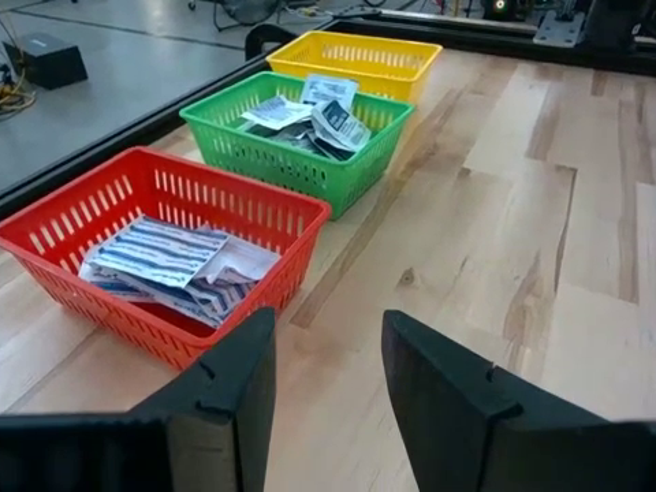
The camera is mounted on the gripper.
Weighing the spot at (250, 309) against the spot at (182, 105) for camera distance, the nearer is the spot at (250, 309).
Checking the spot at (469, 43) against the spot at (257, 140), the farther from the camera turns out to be the spot at (469, 43).
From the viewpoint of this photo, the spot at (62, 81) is 2673 mm away.
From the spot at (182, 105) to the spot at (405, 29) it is 399 mm.
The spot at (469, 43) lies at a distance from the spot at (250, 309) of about 605 mm.
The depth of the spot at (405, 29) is 678 mm.
